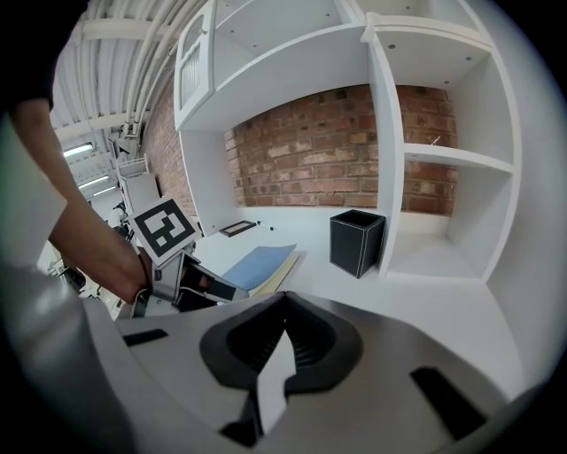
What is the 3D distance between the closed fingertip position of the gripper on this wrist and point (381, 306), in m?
0.215

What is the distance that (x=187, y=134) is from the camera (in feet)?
1.465

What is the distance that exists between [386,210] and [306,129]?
454 mm

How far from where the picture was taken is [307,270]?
31.4 cm

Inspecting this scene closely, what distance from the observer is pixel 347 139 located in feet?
1.382

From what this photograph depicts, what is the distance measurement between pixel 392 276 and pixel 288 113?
685 millimetres

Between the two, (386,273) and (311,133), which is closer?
(386,273)

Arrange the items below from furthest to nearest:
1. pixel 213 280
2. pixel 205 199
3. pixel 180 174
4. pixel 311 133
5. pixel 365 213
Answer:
pixel 180 174
pixel 205 199
pixel 311 133
pixel 365 213
pixel 213 280

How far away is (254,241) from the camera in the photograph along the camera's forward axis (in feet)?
1.619

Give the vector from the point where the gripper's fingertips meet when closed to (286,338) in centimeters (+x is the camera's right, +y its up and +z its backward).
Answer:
(0.8, -11.6, -6.6)

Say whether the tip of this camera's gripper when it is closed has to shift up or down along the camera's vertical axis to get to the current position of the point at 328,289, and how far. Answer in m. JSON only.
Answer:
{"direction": "down", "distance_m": 0.072}

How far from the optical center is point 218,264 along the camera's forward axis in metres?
0.374

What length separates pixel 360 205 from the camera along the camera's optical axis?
49.6 centimetres

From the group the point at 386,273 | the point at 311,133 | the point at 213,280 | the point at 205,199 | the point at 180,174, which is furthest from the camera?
the point at 180,174

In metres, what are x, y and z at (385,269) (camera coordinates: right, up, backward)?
(0.214, -0.088, -0.242)

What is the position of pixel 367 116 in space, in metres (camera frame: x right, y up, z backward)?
(0.288, 0.395, -0.350)

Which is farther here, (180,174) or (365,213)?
(180,174)

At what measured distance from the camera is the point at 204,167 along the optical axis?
21.87 inches

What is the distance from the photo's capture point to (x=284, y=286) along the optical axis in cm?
27.4

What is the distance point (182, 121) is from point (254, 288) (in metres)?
0.650

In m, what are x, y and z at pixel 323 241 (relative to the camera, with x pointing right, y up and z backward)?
(0.124, -0.045, -0.428)

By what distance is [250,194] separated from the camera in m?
0.773

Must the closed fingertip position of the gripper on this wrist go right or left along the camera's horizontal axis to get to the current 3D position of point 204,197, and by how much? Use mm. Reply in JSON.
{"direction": "left", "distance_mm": 385}

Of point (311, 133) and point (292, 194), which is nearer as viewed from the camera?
point (311, 133)

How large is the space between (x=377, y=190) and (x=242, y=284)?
544mm

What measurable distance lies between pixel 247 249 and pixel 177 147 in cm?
146.7

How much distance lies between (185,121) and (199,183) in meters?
0.280
